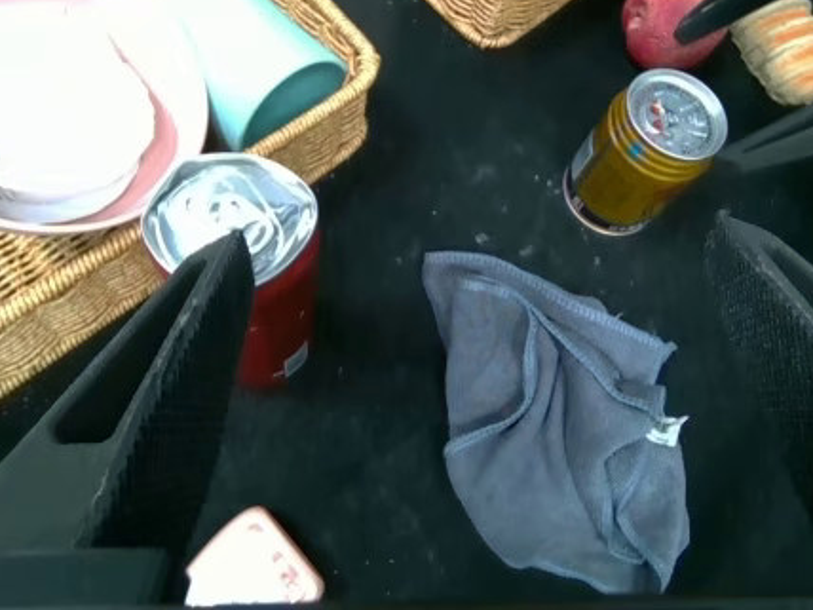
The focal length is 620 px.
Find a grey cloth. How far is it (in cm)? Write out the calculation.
Position in the image: (565, 466)
Edge pixels: (451, 433), (661, 408)
Apparent size = sqrt((661 - 451)^2 + (433 - 408)^2) = 211 px
True size: about 10.8 cm
Distance = focal length * true size / apparent size = 620 * 10.8 / 211 = 31.7 cm
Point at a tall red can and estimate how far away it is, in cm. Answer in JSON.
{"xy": [226, 192], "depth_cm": 21.0}
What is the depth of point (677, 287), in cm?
39.8
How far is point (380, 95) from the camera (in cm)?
41.2
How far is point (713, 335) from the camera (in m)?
0.39
